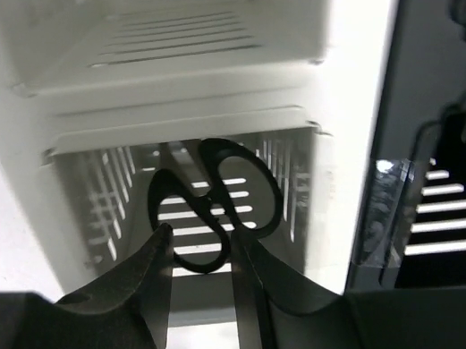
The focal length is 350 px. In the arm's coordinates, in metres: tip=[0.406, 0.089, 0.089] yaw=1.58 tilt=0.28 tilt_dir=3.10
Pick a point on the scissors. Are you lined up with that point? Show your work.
Scissors: at (170, 183)
Where the gripper would land: (200, 211)
Error right in the picture ≈ -0.014 m
Error up in the picture ≈ 0.008 m
Picture right, in the arm's axes = (cos(yaw), sin(yaw)) = (cos(1.58), sin(1.58)) = (-0.009, 1.000)
Picture up, in the arm's axes = (-sin(yaw), cos(yaw)) = (-1.000, -0.009)
Move = error right × picture right + error up × picture up = -0.014 × (-0.009, 1.000) + 0.008 × (-1.000, -0.009) = (-0.008, -0.014) m
Target = tip + move = (0.406, 0.089) + (-0.008, -0.014) = (0.398, 0.075) m
Distance to move = √((-0.008)² + (-0.014)²) = 0.016 m
Lined up (within 0.02 m)? 0.016 < 0.02, so yes
